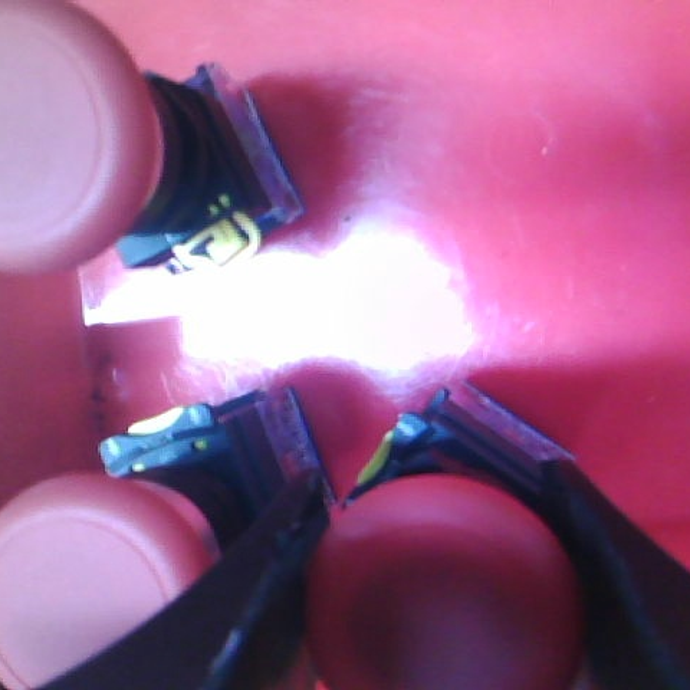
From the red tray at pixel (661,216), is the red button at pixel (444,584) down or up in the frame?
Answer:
Down
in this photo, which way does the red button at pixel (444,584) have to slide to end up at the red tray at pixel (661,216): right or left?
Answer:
Right
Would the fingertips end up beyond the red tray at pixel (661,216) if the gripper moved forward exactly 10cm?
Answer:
Yep
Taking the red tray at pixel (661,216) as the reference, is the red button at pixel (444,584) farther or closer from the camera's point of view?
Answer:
Closer
